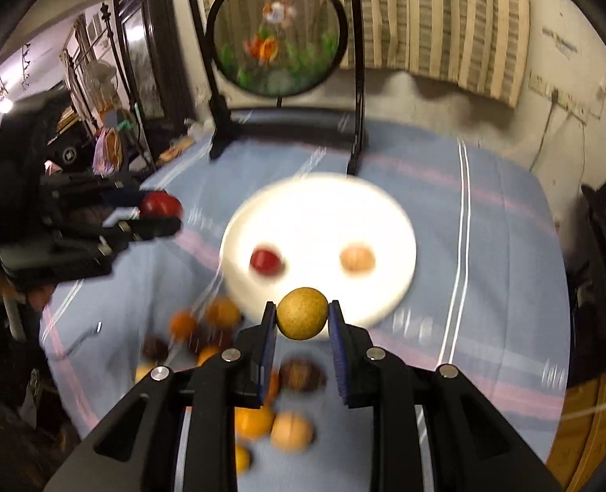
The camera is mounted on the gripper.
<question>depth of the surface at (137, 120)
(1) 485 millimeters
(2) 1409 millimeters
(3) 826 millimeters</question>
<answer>(2)</answer>
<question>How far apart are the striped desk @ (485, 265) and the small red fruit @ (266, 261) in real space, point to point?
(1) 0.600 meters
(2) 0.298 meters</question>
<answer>(2)</answer>
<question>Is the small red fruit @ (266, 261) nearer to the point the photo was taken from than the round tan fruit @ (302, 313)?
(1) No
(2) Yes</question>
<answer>(1)</answer>
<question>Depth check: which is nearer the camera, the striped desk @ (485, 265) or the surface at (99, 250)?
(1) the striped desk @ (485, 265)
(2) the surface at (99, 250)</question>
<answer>(2)</answer>
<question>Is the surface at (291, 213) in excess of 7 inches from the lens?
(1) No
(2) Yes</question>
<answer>(2)</answer>
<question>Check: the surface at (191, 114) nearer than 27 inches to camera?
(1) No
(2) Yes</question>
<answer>(1)</answer>
